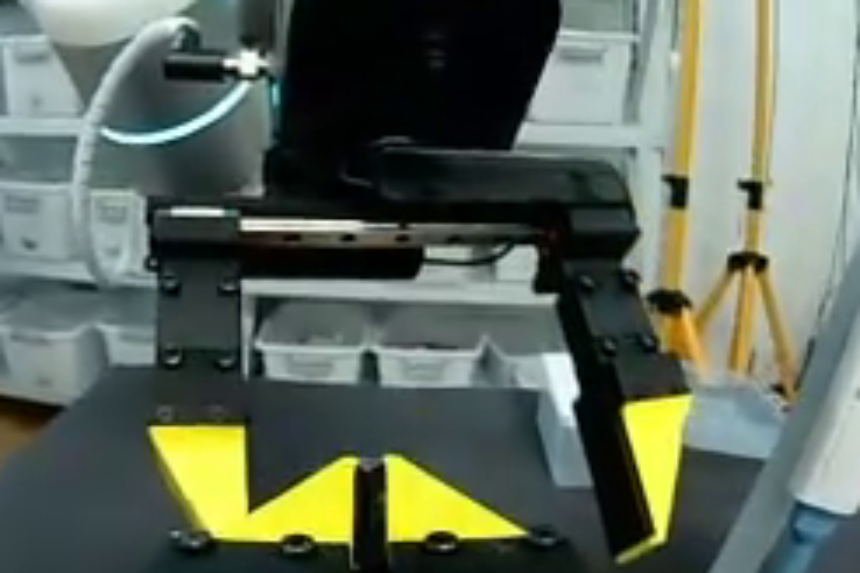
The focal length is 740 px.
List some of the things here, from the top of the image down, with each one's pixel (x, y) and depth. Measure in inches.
white storage bin: [585, 75]; 69.9 in
white storage bin: [117, 218]; 74.1 in
white storage bin: [127, 323]; 82.1 in
white storage bin: [316, 344]; 81.3 in
white storage bin: [414, 347]; 80.4 in

